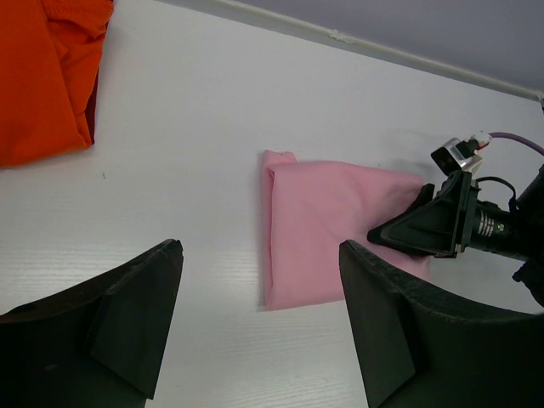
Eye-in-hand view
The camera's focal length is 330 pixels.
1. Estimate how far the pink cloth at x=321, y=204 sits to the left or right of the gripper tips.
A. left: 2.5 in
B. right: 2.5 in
B
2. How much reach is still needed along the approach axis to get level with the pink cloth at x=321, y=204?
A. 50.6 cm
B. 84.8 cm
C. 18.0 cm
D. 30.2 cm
C
